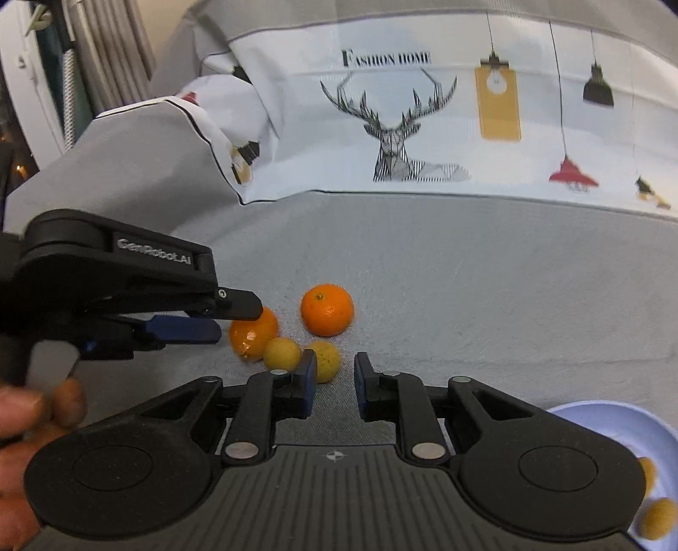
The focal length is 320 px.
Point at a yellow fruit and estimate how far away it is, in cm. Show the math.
Position in the image: (326, 360)
Endpoints: (319, 340), (333, 379)
Size in the image = √((333 − 319)² + (379 − 340)²) = 41 px
Real size ≈ 2.7 cm
Depth = focal length × real size / size in the image = 320 × 2.7 / 41 = 21.1 cm
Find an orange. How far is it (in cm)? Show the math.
Position in the image: (254, 333)
Endpoints: (232, 348), (279, 325)
Size in the image = √((279 − 232)² + (348 − 325)²) = 52 px
Real size ≈ 3.7 cm
Depth = focal length × real size / size in the image = 320 × 3.7 / 52 = 22.8 cm
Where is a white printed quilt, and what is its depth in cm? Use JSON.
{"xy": [423, 126], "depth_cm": 39.0}
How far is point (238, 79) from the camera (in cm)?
39.2
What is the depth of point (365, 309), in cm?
24.2
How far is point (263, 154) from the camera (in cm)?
43.6
